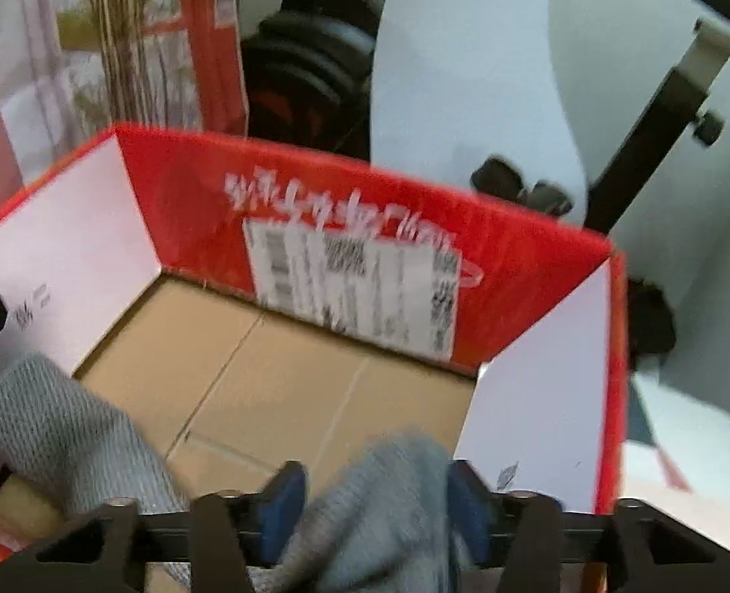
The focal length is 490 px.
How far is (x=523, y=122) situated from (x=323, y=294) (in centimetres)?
56.8

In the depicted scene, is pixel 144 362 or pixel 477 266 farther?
pixel 144 362

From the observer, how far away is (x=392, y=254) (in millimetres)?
263

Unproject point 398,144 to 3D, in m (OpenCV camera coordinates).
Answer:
(0.046, -0.218, 0.688)

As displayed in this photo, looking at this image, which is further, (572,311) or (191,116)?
(191,116)

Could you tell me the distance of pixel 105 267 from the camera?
0.296 meters

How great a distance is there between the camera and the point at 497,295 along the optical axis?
0.253 metres

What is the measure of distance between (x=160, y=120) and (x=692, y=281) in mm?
1094

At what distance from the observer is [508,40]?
0.729m

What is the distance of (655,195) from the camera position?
0.902m

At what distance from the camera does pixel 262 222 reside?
11.16 inches

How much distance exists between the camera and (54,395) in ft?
0.710

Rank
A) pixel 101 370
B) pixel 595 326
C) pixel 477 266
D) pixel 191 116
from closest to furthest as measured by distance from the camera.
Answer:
1. pixel 595 326
2. pixel 477 266
3. pixel 101 370
4. pixel 191 116

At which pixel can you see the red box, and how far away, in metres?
[371, 176], 0.240 metres

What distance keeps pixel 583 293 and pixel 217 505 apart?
0.192 m

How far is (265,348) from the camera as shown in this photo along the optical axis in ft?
1.027

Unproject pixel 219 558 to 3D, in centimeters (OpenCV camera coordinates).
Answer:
(-2.3, 4.0, 6.7)

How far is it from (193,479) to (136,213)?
0.184 metres
